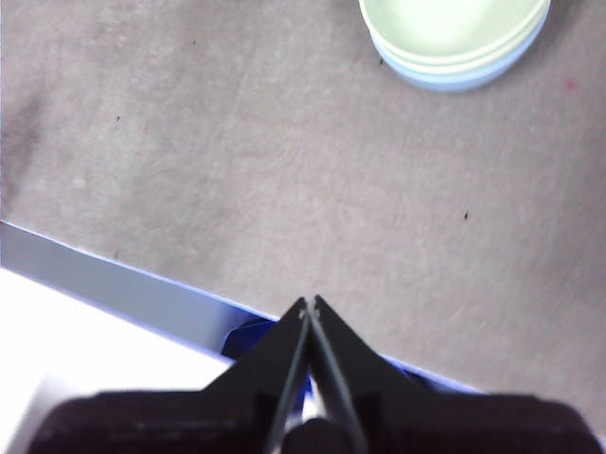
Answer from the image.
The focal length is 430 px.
Q: Which of the two, the surface at 351,412 or the surface at 569,111, is further from the camera?
A: surface at 569,111
Q: Which of the two, the surface at 138,17 or the surface at 486,221, is further from the camera?
A: surface at 138,17
Q: Which of the two, the surface at 582,26 or the surface at 115,190, is further from the camera?
A: surface at 115,190
Q: Could you estimate how far the surface at 422,52 is from the camera (centimetres)?
A: 38.9
